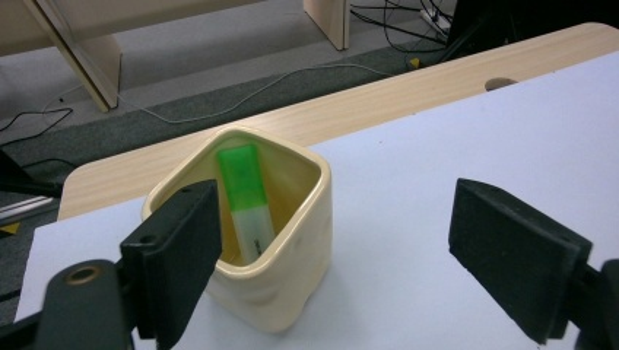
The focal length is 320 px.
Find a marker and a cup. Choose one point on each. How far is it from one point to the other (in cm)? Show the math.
Marker: at (244, 197), depth ~ 19.8 cm
Cup: at (288, 280), depth ~ 17.2 cm
Offset in the image plane ~ 5.2 cm
Depth offset = 19.8 - 17.2 = 2.6 cm
Straight-line distance = sqrt(offset in the image plane**2 + depth offset**2) = sqrt(5.2**2 + 2.6**2) = 5.8 cm
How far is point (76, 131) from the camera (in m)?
1.421
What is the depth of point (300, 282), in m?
0.193
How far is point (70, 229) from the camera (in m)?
0.292
